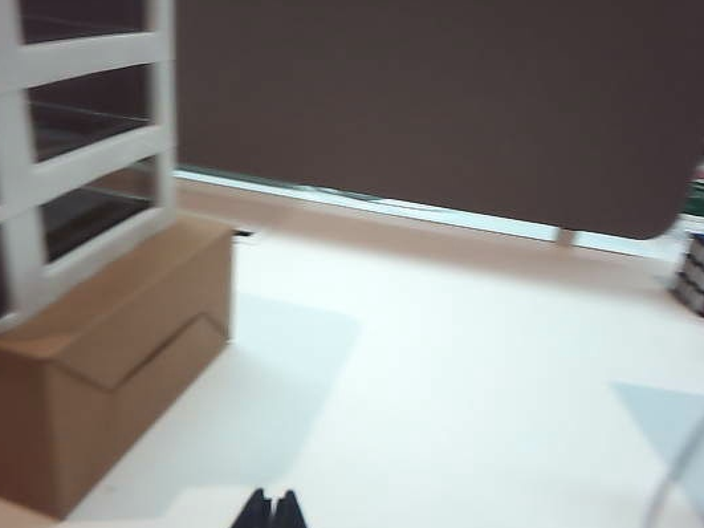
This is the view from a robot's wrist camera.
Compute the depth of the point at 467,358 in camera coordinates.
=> Approximately 45.4 centimetres.
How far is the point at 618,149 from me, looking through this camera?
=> I'd estimate 63.2 centimetres.
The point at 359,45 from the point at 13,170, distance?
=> They're about 46.2 centimetres apart.
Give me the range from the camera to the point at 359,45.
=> The depth is 63.2 centimetres.
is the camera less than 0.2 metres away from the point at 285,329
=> no
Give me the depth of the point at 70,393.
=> Somewhere near 26.4 centimetres.
